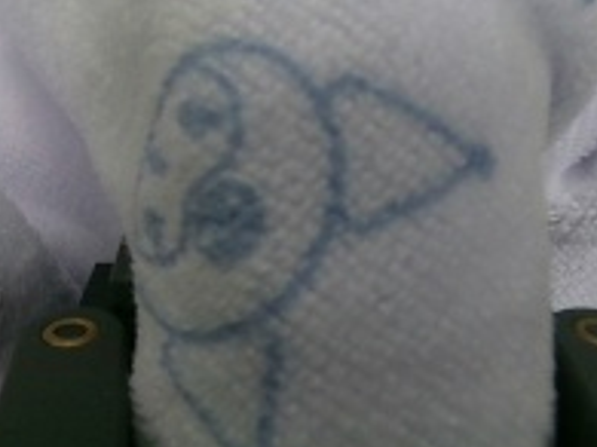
Is the cloth at [316, 157] nearer than 1 in to the camera or not? True or false? Answer: false
Give me the range from the camera to the point at [163, 53]. In inches, please. Just the number. Answer: 2.4
Looking at this photo, what's the depth of the point at [160, 283]? In inches, please. Just the number. Answer: 2.6
How much extra depth does the point at [13, 142] have over the point at [531, 264]? In inches, please. Just the number. Answer: 1.0
Along the viewing direction, how far away is the point at [169, 38]? In inches, please. Just the number. Answer: 2.4
If I'm looking through this camera, how far away is the point at [390, 436]? In inches, please. Just the number. Answer: 2.5
Work out how far the point at [531, 264] is from the cloth at [316, 157]. In inches, please. Just the number. Answer: 1.0
Between the point at [160, 283] and the point at [93, 436], what's the distance? In inches, please. Just the number. Answer: 0.6
